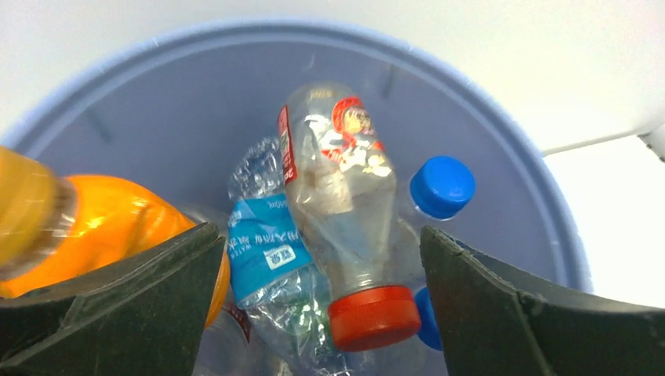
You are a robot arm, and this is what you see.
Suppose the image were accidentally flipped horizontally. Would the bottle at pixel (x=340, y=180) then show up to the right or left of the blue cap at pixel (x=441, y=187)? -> right
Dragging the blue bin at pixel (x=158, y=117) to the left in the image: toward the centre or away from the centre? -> away from the centre
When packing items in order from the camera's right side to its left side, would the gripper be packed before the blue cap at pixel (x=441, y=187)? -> no
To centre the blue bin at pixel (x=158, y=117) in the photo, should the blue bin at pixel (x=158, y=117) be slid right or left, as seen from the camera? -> right
